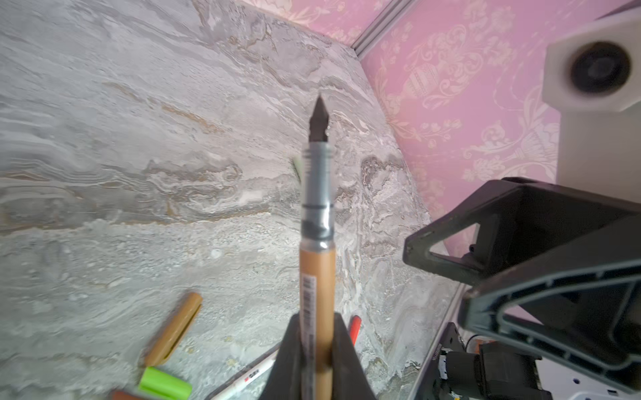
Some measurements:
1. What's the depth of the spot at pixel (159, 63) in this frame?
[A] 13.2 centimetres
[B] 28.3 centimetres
B
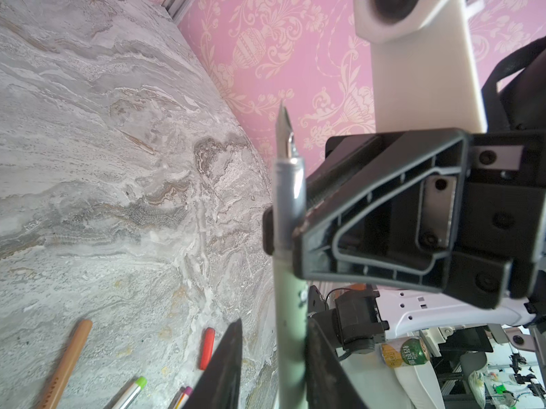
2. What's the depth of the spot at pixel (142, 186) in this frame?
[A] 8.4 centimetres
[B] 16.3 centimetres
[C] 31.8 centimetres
C
